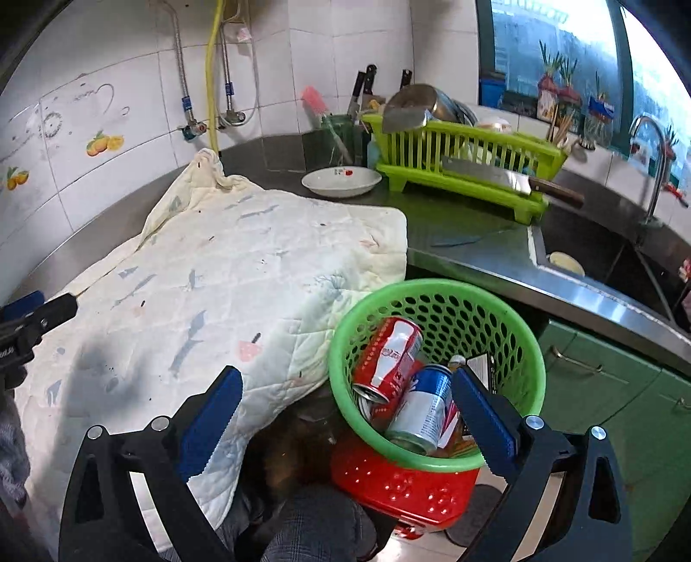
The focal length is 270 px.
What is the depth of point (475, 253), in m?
0.38
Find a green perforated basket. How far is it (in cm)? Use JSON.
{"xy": [461, 319], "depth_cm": 38.9}
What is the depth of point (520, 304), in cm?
34.8
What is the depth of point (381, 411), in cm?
32.9
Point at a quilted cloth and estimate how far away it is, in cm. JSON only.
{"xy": [238, 274], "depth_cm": 35.1}
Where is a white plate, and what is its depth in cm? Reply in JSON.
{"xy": [361, 178], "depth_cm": 61.2}
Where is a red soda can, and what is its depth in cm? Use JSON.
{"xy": [385, 365], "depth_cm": 31.3}
